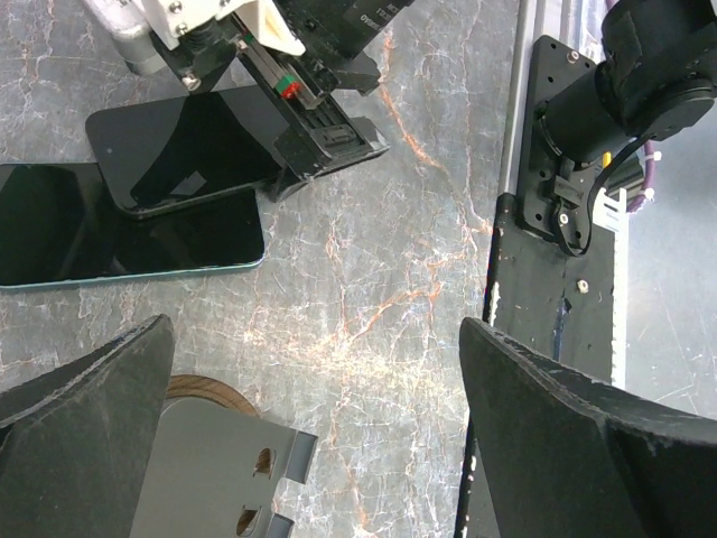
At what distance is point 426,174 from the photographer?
367 millimetres

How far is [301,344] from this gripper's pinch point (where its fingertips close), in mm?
149

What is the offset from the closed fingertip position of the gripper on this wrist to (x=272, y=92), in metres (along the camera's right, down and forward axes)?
(-0.022, -0.090, 0.044)

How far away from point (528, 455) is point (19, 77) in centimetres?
32.0

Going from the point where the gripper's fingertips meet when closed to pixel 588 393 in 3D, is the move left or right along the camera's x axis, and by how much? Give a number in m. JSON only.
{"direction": "right", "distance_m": 0.055}

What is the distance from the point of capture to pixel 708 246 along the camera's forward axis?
1.566ft

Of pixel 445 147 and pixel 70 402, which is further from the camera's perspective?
pixel 445 147

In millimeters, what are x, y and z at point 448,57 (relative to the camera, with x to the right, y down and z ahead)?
(74, -176, 409)

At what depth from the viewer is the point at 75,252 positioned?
24.9 centimetres

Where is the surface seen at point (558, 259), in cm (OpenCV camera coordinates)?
(15.7, -0.8, 39.4)

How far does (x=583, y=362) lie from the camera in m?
0.37

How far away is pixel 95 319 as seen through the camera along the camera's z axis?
0.819ft

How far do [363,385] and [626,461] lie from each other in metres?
0.24

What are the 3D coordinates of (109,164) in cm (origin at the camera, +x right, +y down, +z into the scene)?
(-14.3, -6.0, 26.7)

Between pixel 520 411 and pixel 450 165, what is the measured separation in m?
0.30

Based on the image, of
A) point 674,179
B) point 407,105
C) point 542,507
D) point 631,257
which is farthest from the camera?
point 674,179

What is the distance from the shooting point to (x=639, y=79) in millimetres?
319

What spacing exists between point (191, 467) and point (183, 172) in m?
0.17

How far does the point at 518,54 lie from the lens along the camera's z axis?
447 mm

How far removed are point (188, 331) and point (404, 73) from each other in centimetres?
25.9

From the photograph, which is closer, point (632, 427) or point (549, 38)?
point (632, 427)

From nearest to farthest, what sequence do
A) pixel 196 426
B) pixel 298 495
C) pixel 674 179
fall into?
pixel 196 426
pixel 298 495
pixel 674 179

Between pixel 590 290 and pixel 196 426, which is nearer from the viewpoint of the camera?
pixel 196 426

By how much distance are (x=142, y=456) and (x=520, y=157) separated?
372mm

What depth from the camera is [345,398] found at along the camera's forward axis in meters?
0.29

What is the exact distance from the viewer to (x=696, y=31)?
11.51 inches

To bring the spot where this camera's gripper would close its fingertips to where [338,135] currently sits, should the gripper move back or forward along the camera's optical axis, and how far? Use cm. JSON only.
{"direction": "forward", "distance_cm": 6.6}
